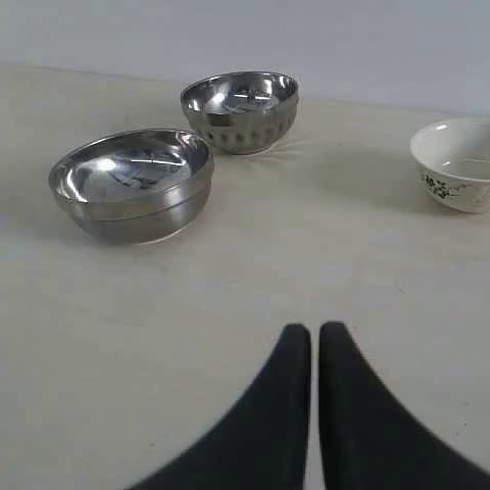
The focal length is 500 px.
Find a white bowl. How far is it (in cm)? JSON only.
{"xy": [483, 163], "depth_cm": 51.4}
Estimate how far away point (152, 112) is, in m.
0.72
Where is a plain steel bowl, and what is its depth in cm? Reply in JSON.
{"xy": [131, 183], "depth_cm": 47.9}
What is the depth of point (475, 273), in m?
0.40
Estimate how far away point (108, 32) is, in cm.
80.6
